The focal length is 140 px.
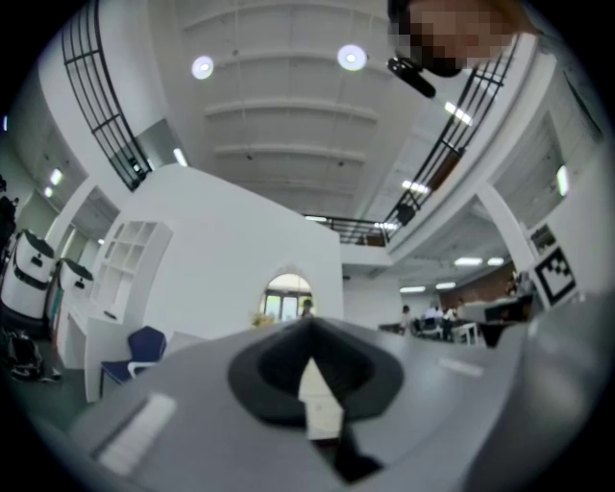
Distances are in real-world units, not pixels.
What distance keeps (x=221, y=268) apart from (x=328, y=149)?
475.2cm

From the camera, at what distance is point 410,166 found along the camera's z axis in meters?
4.141

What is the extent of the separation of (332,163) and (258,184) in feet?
9.650

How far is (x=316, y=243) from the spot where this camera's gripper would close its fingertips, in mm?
1322

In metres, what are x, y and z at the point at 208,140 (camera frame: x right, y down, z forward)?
(-3.337, -3.523, 3.561)

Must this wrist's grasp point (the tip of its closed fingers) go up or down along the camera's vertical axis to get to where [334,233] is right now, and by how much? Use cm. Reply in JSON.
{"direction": "up", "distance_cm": 20.2}

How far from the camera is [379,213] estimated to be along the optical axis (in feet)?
17.891

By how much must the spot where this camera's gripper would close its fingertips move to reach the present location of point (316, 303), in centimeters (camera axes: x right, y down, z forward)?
(5.6, 41.0, 103.0)

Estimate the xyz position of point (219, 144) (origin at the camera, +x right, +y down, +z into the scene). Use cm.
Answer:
(-301.8, -346.8, 382.2)

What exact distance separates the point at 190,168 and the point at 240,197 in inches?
58.71

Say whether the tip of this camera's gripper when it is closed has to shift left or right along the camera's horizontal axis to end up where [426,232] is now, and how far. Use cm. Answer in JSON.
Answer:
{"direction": "right", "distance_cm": 203.9}

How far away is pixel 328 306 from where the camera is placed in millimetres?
1138

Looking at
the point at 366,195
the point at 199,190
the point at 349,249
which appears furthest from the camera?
the point at 366,195

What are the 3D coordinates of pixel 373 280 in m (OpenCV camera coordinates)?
(1.985, 1.026, 4.181)

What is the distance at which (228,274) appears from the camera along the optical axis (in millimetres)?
1181

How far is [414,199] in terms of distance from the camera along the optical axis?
8.211 feet

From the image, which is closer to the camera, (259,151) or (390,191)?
(259,151)

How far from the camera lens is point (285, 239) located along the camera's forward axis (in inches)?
55.42

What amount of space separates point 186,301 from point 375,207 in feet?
20.252

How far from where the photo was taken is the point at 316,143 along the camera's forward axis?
4050mm

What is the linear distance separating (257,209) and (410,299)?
18.733ft

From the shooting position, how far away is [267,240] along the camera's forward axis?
54.46 inches

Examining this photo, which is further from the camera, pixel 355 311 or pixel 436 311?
pixel 436 311

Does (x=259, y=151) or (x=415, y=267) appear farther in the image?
(x=259, y=151)

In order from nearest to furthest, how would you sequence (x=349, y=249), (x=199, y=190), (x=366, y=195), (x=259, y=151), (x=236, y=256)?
(x=236, y=256) < (x=199, y=190) < (x=349, y=249) < (x=259, y=151) < (x=366, y=195)

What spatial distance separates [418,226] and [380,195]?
3.592 metres

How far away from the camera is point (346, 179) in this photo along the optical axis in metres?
5.061
